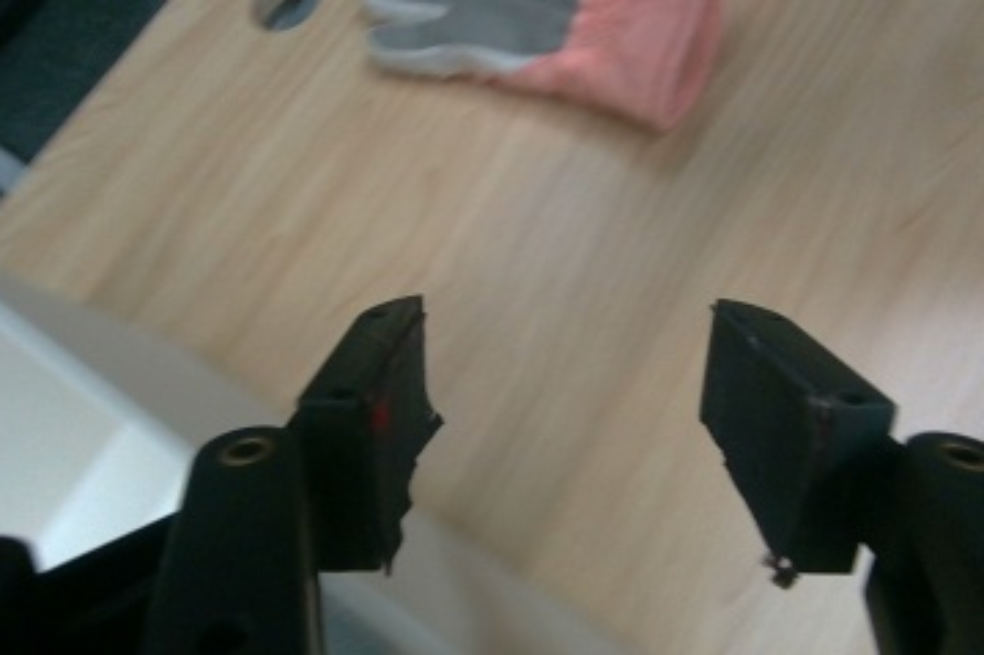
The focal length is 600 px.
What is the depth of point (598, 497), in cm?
26.1
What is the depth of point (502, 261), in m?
0.304
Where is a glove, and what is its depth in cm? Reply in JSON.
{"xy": [615, 53], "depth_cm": 28.4}
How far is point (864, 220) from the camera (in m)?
0.280
